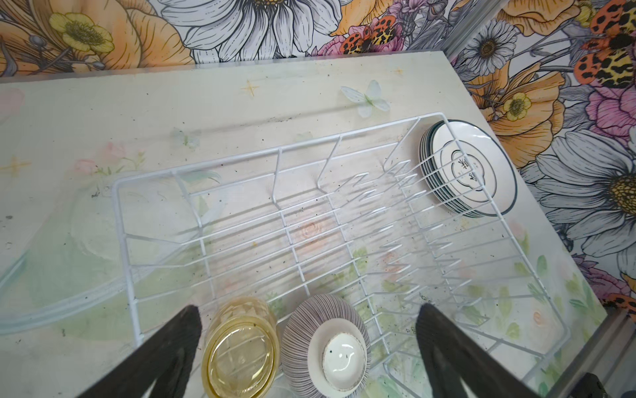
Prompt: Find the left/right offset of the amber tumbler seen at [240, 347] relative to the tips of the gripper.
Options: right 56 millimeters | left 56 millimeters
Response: left 56 millimeters

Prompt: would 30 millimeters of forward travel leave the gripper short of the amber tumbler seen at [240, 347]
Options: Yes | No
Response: Yes

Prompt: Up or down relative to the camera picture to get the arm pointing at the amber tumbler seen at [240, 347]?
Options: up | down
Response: down

